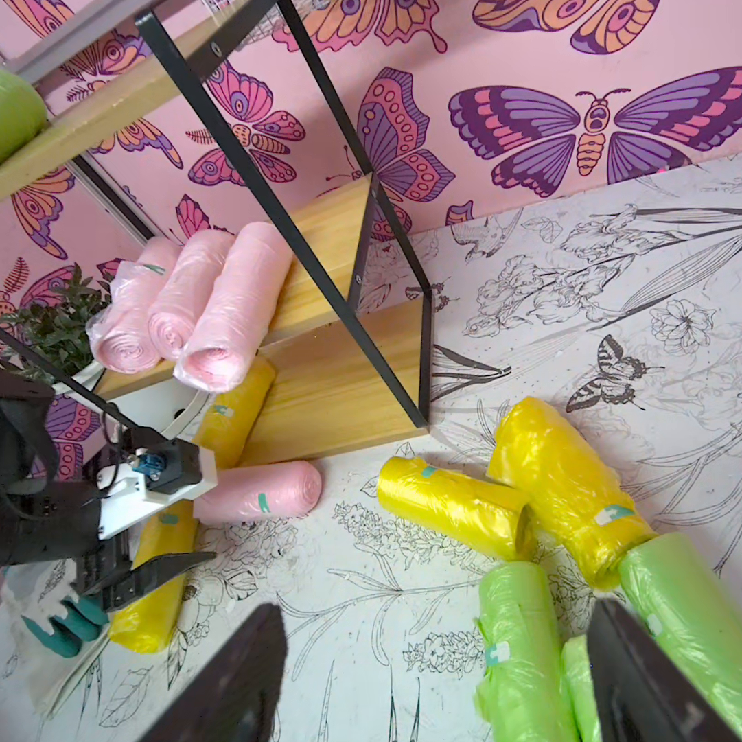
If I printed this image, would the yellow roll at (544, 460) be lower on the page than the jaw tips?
No.
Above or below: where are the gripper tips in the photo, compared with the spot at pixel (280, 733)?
The gripper tips appear above the spot at pixel (280, 733) in the photo.
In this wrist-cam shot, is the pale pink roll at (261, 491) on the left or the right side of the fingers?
That's left.
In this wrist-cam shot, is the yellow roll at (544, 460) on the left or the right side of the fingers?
That's right.
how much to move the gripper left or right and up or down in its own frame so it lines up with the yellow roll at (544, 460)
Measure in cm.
The gripper should go 8.1cm right and 12.9cm down.
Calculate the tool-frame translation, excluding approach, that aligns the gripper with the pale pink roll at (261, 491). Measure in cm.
It's 18.0cm left and 23.1cm down.
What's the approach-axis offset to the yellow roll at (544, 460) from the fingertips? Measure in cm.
Still 22.2cm.
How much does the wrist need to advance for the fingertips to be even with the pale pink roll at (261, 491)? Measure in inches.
I'd say 12.0in.
